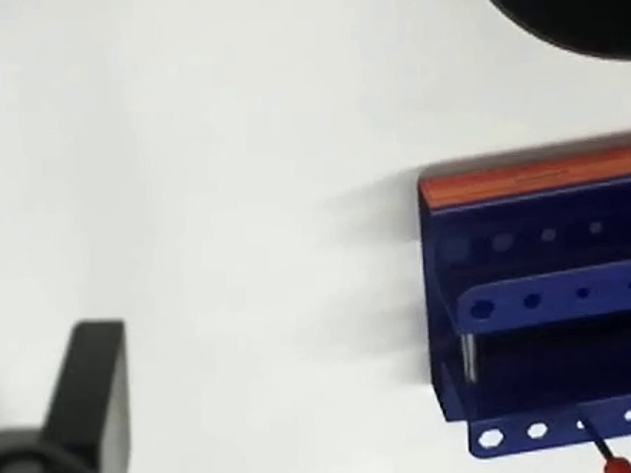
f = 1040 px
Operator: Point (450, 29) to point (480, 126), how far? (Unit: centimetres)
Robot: 5.3
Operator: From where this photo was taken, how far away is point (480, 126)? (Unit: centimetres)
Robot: 52.3
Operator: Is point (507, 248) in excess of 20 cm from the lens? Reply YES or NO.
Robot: YES
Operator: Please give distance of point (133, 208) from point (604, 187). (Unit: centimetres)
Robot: 22.9
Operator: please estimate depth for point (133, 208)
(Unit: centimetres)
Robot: 51.6
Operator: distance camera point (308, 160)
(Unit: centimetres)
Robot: 51.8
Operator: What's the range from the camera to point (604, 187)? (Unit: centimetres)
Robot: 51.6
